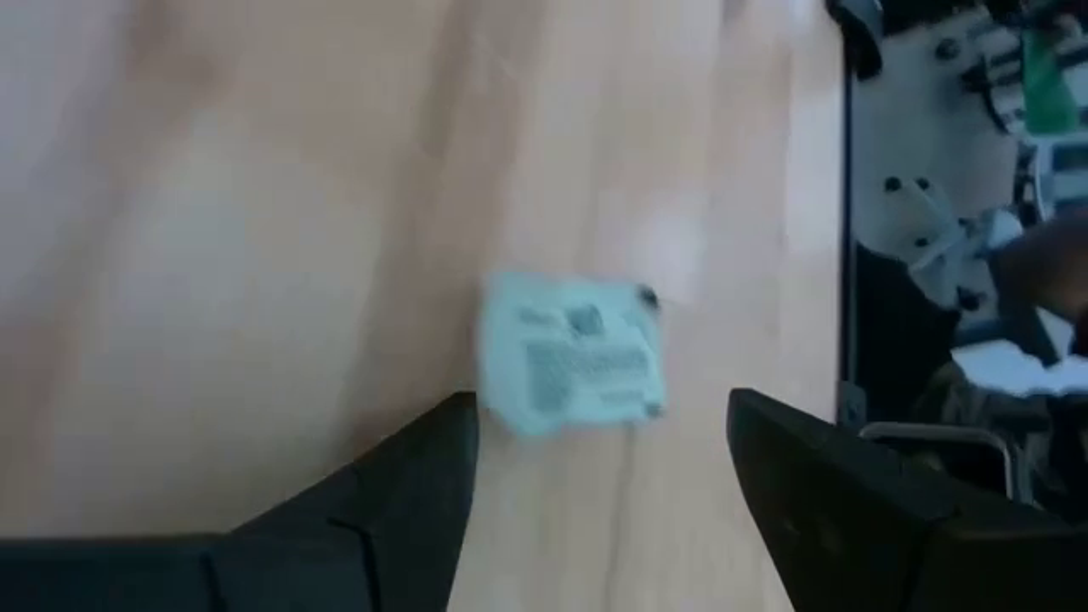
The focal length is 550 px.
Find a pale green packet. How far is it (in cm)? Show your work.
Location: (568, 342)
Edges: (572, 279), (572, 424)
Span in the image = 424 - 279 = 145 px
Physical span ≈ 3.1 cm
Depth = focal length × physical span / span in the image = 550 × 3.1 / 145 = 11.8 cm
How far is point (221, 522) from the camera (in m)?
0.08
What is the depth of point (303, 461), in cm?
8.5
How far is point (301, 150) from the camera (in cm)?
9.0
